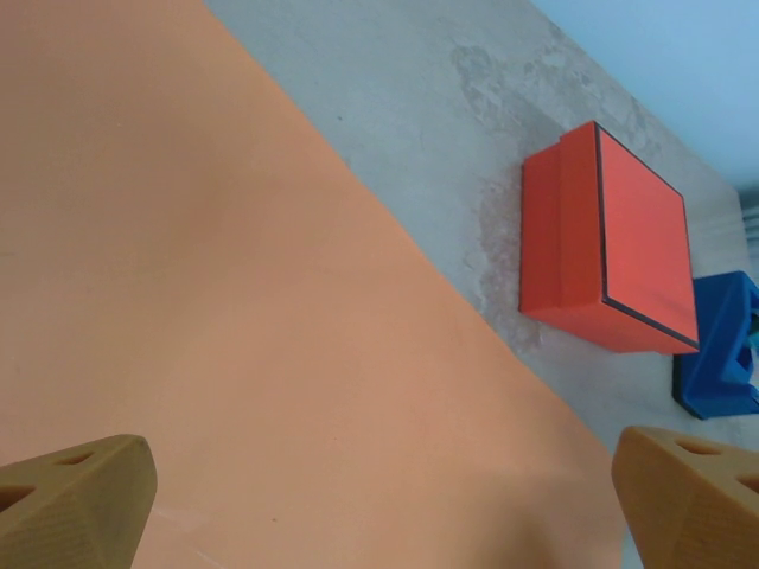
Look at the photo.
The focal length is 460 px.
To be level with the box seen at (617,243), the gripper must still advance 244 millimeters.
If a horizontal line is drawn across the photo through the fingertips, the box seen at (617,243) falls above it.
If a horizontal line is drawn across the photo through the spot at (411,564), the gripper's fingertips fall above it.
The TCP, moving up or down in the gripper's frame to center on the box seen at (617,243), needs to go 50 millimeters down.
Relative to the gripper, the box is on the right.
